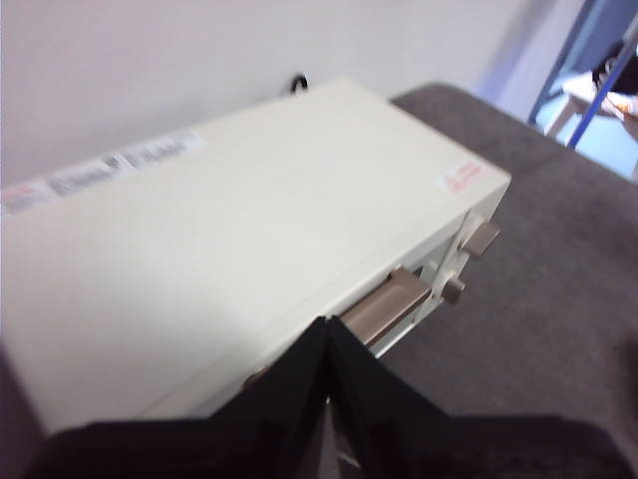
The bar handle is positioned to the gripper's right.
